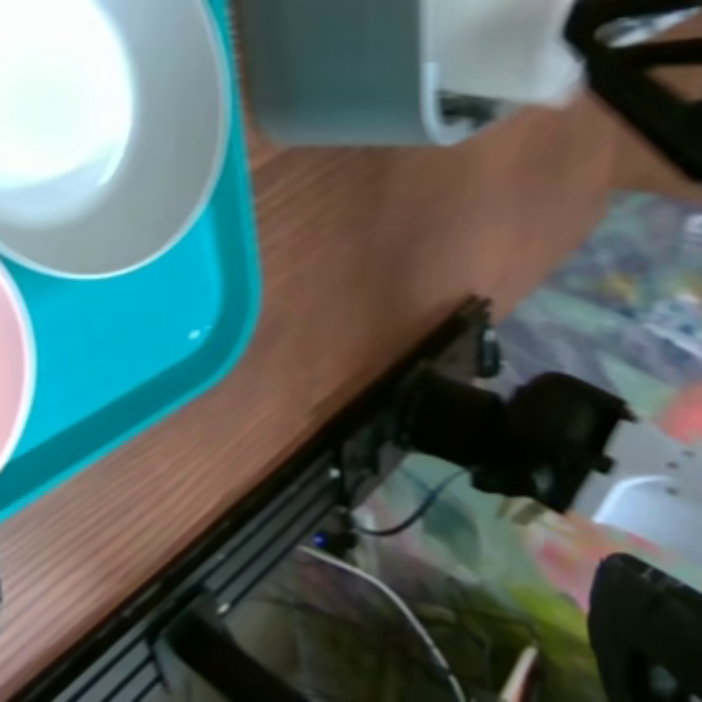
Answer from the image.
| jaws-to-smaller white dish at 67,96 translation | left: 0.090 m, up: 0.054 m and forward: 0.195 m |
